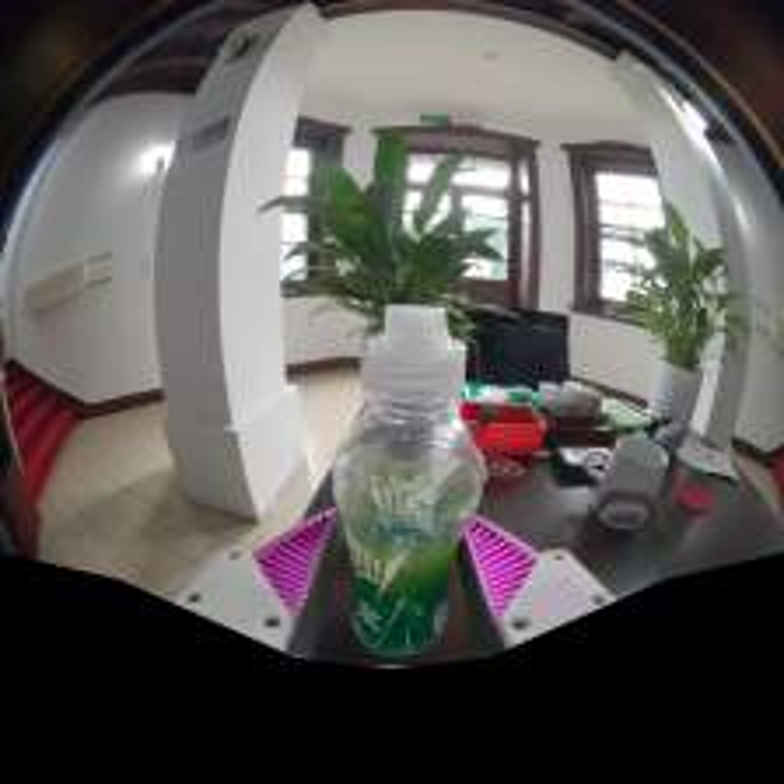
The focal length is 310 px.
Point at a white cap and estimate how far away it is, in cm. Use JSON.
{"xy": [414, 362], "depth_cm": 8.4}
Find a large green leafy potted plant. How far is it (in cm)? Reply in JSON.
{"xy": [432, 271], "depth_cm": 47.9}
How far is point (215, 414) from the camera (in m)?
1.05
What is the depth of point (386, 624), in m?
0.10
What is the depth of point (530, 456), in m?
0.44
